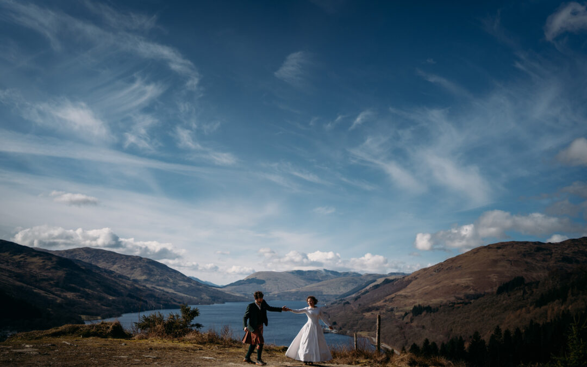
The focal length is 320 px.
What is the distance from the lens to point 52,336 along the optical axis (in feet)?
44.9

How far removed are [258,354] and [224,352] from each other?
3.55 m

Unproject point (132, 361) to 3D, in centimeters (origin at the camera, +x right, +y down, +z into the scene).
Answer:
(-501, 554, 985)

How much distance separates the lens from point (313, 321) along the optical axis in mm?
12172

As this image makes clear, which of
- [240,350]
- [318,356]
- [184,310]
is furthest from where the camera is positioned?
[184,310]

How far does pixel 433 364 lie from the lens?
17422mm

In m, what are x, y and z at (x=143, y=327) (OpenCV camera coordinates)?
(-8.19, 7.88, 17.28)

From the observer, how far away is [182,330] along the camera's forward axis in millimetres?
17344

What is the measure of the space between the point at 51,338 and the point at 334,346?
13235 millimetres

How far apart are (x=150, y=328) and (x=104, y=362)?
8657mm

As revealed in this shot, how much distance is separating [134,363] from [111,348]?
3.11m

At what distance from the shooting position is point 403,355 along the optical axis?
15727 millimetres

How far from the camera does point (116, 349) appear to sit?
1156 cm

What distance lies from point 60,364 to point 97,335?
7.29 m

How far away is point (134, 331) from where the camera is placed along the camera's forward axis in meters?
16.6

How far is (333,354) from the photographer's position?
50.6ft

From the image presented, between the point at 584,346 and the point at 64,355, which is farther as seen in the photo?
the point at 584,346

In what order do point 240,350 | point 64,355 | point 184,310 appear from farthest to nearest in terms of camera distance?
point 184,310 > point 240,350 > point 64,355

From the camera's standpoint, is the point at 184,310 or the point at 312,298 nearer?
the point at 312,298

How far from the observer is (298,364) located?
1216 cm

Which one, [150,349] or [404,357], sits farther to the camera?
[404,357]

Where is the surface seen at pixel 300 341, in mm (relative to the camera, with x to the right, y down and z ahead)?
(284, 6128, 12242)

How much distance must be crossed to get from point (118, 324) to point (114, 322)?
457 mm
